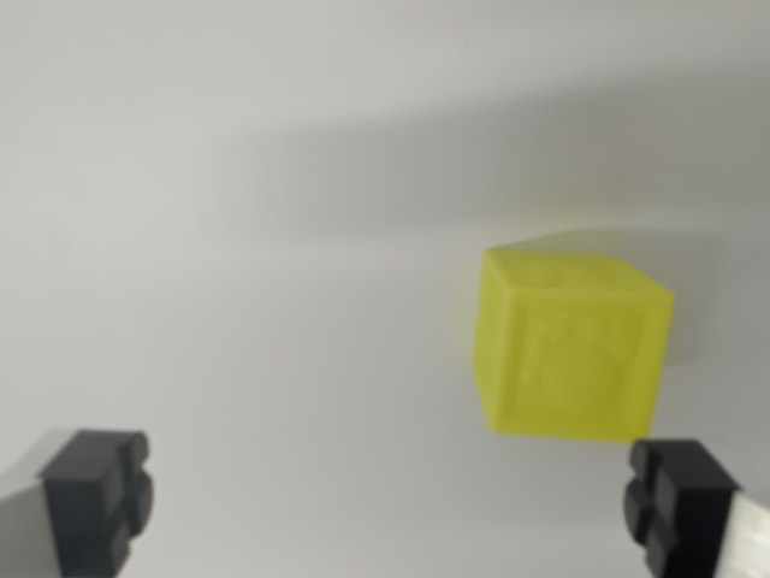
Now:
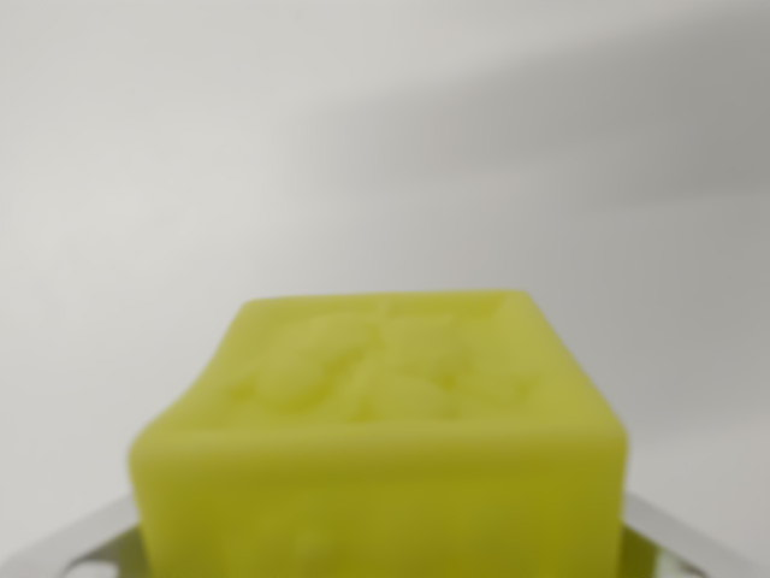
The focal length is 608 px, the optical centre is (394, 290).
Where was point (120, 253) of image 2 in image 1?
[207, 309]
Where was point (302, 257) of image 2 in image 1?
[427, 330]
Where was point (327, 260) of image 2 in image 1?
[457, 337]
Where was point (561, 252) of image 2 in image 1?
[736, 349]
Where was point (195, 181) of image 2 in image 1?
[311, 231]
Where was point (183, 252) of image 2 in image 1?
[284, 313]
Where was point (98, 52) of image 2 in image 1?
[212, 66]
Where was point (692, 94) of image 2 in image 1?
out of view
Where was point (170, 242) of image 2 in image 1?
[270, 301]
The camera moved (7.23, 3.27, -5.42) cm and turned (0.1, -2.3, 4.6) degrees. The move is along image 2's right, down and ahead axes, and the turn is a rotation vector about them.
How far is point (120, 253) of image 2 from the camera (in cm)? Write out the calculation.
In image 1: (207, 309)
Lens distortion: small
Without the rotation = (207, 309) rotated by (-0.1, 2.3, -4.6) degrees = (235, 324)
Parallax in x = 235 - 120 = 115 px
Pixels from centre = 235 - 394 = -159 px
Depth = (focal length * move right - pixels from centre * move ahead) / parallax = (608 * 7.23 - (-159) * (-5.42)) / 115 = (4395.84 - 861.78) / 115 = 3534.06 / 115 = 30.7 cm
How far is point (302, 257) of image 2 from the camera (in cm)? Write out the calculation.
In image 1: (427, 330)
Lens distortion: small
Without the rotation = (427, 330) rotated by (-0.1, 2.3, -4.6) degrees = (455, 327)
Parallax in x = 455 - 302 = 153 px
Pixels from centre = 455 - 394 = 61 px
Depth = (focal length * move right - pixels from centre * move ahead) / parallax = (608 * 7.23 - 61 * (-5.42)) / 153 = (4395.84 - (-330.62)) / 153 = 4726.46 / 153 = 30.9 cm
